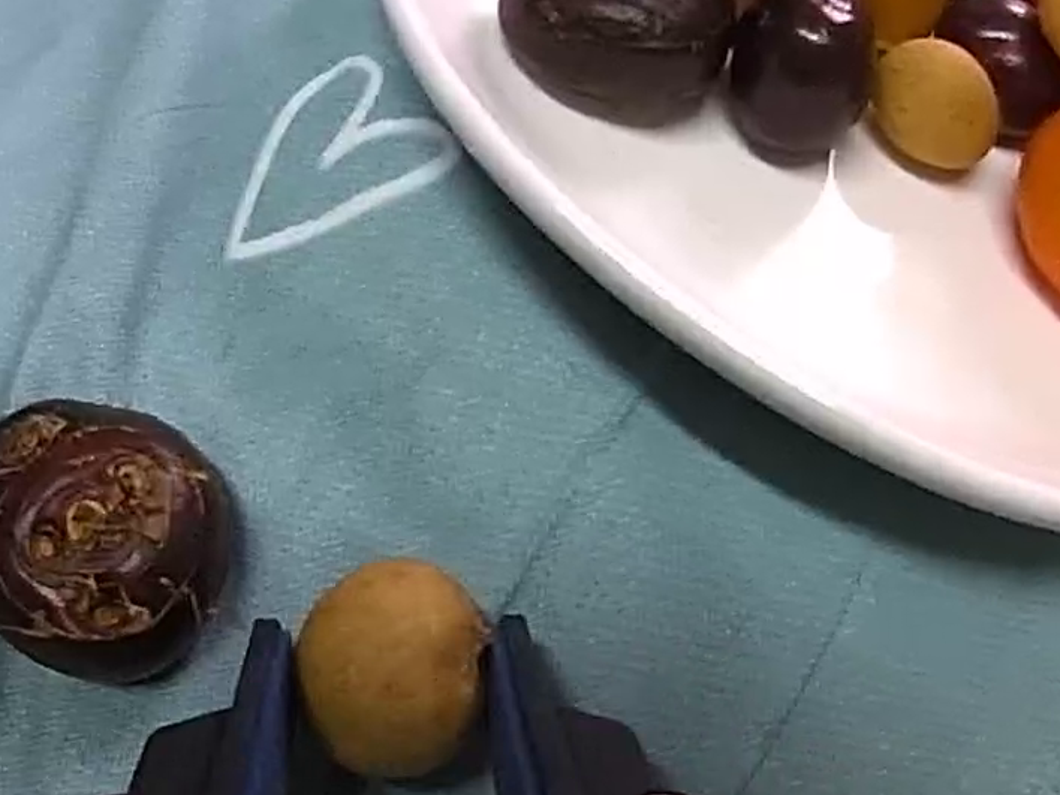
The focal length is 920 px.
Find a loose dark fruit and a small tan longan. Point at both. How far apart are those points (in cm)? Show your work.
Loose dark fruit: pixel (98, 542), depth ~ 12.2 cm
Small tan longan: pixel (390, 669), depth ~ 10.9 cm
Gap in the image plane ~ 4.2 cm
Depth gap = 12.2 - 10.9 = 1.3 cm
Straight-line distance = sqrt(gap in the image plane**2 + depth gap**2) = sqrt(4.2**2 + 1.3**2) = 4.4 cm
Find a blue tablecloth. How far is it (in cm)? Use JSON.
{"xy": [50, 68], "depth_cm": 18.9}
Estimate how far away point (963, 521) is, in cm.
13.2
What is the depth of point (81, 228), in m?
0.16
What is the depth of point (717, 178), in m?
0.16
